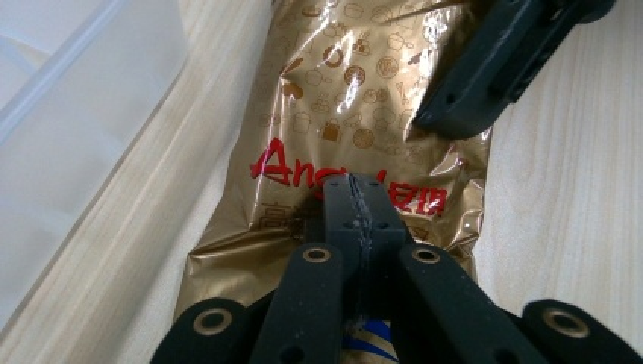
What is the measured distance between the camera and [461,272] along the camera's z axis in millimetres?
61

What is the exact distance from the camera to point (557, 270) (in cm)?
12.1

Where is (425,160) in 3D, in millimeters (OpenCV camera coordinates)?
(31, -6, 96)

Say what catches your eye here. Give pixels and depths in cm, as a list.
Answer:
- bag (357, 97): 9.4 cm

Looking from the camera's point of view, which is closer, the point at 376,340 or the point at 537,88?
the point at 376,340

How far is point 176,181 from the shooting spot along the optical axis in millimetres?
115

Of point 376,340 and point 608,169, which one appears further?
point 608,169

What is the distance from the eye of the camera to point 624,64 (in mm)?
164

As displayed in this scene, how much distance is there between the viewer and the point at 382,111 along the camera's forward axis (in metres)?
0.095

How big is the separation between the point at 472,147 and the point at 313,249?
2.45 inches

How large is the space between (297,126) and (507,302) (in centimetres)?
9.5

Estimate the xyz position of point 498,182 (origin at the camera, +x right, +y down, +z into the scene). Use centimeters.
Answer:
(7.1, 0.1, 13.1)

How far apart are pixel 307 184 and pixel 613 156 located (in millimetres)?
143

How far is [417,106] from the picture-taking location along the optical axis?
3.79 inches

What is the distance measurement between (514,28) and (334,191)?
0.238 feet

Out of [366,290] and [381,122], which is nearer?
[366,290]

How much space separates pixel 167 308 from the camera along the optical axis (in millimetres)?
100

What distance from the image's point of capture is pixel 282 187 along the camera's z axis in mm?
90
